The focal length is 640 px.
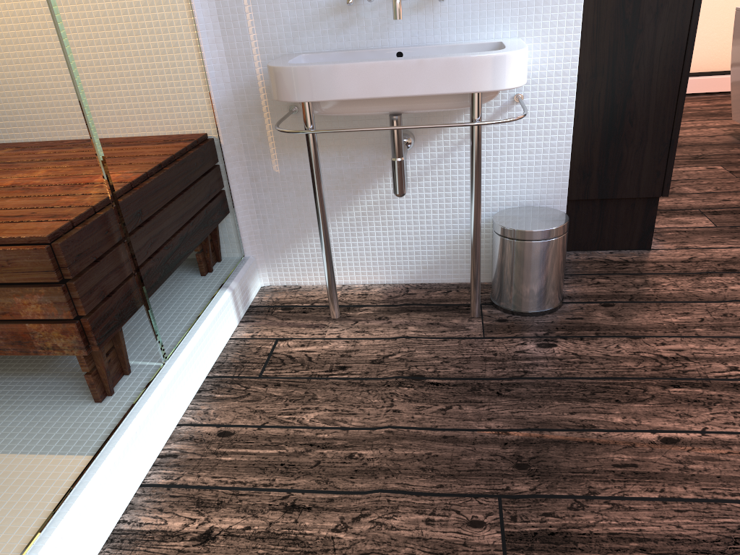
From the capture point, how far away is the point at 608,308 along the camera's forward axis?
6.30 ft

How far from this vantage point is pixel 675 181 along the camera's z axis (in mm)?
2966

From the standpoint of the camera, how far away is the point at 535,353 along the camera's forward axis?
1.73 m

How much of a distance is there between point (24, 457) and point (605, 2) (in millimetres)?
1919

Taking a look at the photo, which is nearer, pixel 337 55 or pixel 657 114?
pixel 337 55

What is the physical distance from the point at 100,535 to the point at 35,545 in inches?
6.1

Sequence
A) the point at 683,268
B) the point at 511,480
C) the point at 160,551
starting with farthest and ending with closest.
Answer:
the point at 683,268 → the point at 511,480 → the point at 160,551

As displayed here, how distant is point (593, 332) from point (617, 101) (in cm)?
78

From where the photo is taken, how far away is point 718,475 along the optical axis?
1.28 meters

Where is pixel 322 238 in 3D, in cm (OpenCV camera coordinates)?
(-13, -18, 177)

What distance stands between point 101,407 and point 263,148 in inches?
39.8

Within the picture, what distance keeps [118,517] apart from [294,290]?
1.05 metres

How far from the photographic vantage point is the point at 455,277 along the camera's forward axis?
7.05 ft

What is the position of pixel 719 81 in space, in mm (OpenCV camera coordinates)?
(2549, -1618, 4671)

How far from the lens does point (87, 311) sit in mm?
1231

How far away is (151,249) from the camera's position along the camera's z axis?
1494mm

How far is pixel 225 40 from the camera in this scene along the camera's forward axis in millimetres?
1847

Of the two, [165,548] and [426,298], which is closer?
[165,548]

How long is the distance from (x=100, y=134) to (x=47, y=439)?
606mm

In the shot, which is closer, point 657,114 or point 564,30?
point 564,30

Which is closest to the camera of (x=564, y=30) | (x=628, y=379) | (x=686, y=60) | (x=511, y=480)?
(x=511, y=480)

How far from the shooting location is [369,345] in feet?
6.01

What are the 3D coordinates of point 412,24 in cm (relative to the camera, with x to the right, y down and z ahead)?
(12, -77, 177)
